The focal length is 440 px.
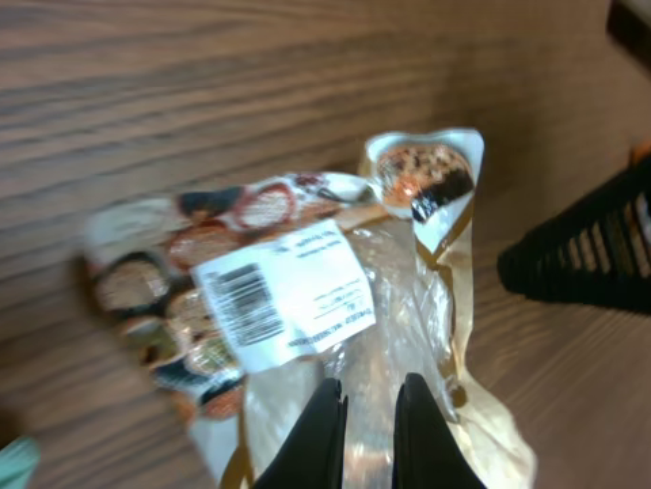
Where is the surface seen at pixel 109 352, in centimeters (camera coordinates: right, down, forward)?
(-7.0, 3.5, 14.5)

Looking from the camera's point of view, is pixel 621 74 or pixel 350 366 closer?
pixel 350 366

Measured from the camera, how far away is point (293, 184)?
15.0 centimetres

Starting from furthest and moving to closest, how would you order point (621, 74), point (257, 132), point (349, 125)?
point (621, 74), point (349, 125), point (257, 132)

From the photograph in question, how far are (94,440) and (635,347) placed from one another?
0.355 meters

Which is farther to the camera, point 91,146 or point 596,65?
point 596,65

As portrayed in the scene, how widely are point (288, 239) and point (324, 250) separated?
13 millimetres

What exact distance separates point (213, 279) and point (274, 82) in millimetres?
96

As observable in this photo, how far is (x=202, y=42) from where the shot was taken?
0.174 m

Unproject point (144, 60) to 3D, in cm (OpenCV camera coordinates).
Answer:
(-6.5, -6.6, 16.1)

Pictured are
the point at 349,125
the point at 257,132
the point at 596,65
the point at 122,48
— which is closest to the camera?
the point at 122,48

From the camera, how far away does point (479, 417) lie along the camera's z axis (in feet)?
0.736

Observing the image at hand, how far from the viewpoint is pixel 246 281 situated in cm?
13.6

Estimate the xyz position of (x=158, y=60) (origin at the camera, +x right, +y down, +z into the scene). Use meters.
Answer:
(-0.061, -0.067, 0.164)

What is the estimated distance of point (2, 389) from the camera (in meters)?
0.130

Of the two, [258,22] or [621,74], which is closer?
[258,22]

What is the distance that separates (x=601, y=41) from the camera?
351mm

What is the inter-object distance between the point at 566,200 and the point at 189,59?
25.3cm

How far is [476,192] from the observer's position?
0.247 meters

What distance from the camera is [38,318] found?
13.6 centimetres

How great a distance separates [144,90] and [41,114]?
3.4cm

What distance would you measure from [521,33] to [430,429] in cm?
30.5

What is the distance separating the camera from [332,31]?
0.207m
